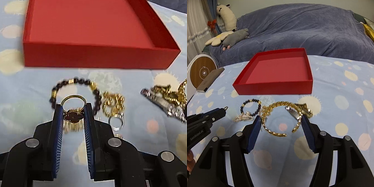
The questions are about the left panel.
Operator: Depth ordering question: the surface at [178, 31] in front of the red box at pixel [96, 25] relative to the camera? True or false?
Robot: false
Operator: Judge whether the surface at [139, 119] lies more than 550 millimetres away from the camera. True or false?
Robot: false
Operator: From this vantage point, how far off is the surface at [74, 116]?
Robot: 14.0 centimetres
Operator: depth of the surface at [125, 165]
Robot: 6.4 centimetres
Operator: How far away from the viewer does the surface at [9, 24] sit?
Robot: 25.6 centimetres
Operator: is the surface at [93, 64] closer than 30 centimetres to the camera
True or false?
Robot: true
